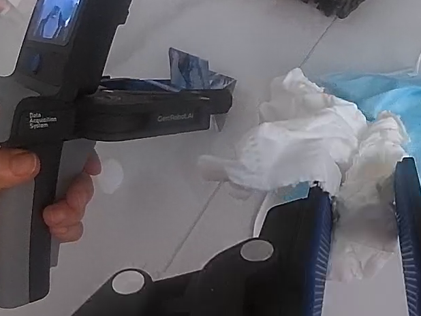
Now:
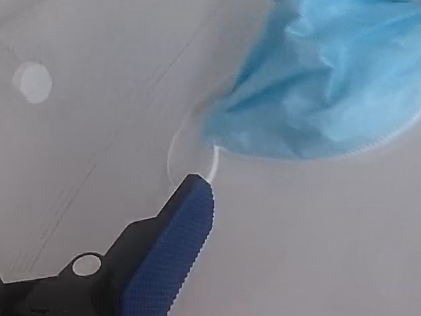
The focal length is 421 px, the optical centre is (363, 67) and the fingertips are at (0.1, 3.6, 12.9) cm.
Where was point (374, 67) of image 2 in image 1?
out of view
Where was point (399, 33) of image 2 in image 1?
out of view
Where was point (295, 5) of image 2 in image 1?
[369, 110]
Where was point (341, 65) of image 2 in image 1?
[410, 154]
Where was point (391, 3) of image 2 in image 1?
out of view
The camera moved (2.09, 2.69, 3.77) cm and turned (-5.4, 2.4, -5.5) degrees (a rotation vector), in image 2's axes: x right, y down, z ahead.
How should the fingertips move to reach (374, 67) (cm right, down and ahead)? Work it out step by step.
Same point in image 1: out of view, so can't triangulate
Estimated depth ≈ 18.4 cm
Right of the camera = (x - centre x) · depth / focal length = (374 - 363) · 18.4 / 421 = 0.5 cm
Down from the camera = (y - centre y) · depth / focal length = (67 - 67) · 18.4 / 421 = 0.0 cm
From the fingertips = (right, down, depth) - fingertips = (0.5, 0.0, 18.4) - (0.1, 3.6, 12.9) = (0.4, -3.6, 5.5) cm
Between the fingers? no
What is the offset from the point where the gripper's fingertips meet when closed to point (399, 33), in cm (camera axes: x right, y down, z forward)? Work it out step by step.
Same point in image 1: out of view, so can't triangulate
Estimated depth ≈ 19.5 cm
Right of the camera = (x - centre x) · depth / focal length = (399 - 363) · 19.5 / 421 = 1.7 cm
Down from the camera = (y - centre y) · depth / focal length = (33 - 67) · 19.5 / 421 = -1.6 cm
From the fingertips = (right, down, depth) - fingertips = (1.7, -1.6, 19.5) - (0.1, 3.6, 12.9) = (1.6, -5.2, 6.6) cm
Between the fingers? no
